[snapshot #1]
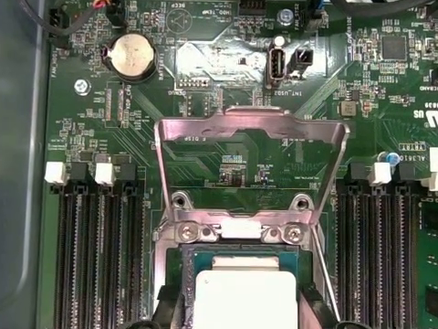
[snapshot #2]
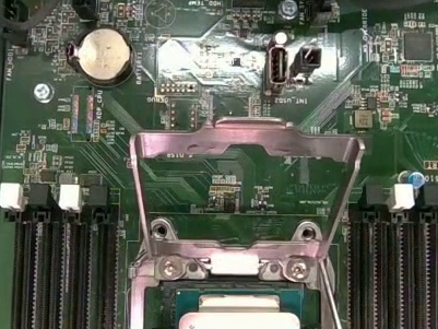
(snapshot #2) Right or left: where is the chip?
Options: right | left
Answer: right
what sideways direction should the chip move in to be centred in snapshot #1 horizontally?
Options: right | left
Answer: left
